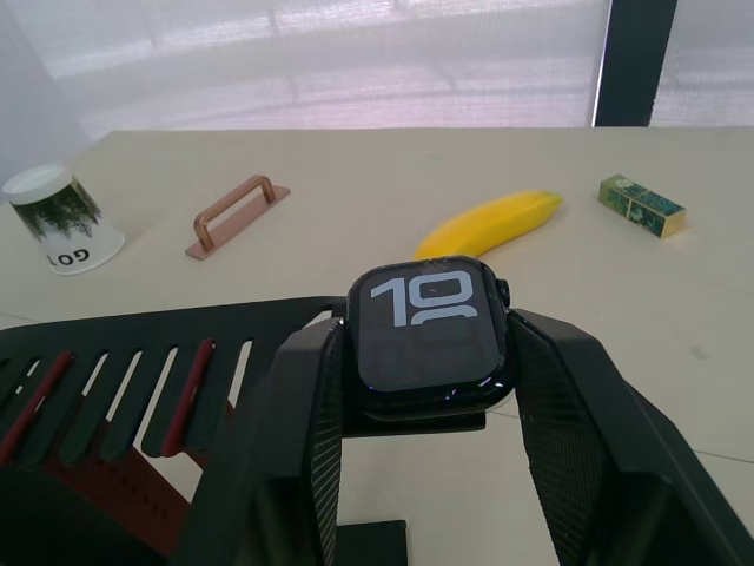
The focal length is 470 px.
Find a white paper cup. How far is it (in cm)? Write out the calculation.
Location: (53, 217)
Opposite edges: (32, 168), (97, 266)
Apparent span = sqrt((97 - 32)^2 + (266 - 168)^2) = 118 px
Real span: about 11.1 cm
Depth = focal length * real span / apparent span = 470 * 11.1 / 118 = 44.2 cm
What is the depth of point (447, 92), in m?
0.688
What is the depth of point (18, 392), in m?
0.124
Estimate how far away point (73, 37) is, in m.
0.797
